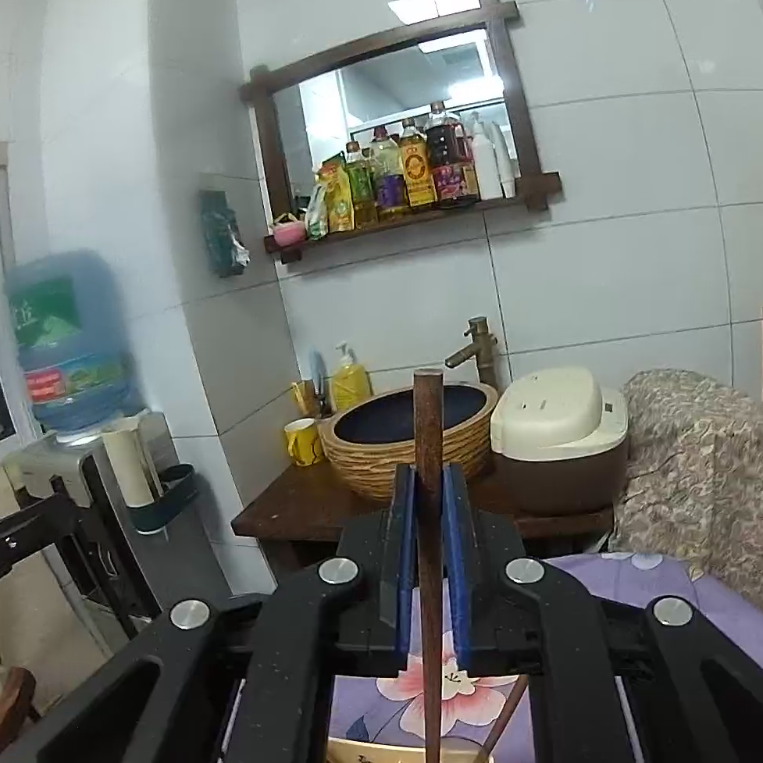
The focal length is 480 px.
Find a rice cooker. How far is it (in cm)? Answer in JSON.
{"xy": [558, 428], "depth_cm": 71.8}
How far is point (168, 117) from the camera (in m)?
0.88
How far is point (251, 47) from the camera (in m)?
1.15
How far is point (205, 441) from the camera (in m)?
1.00
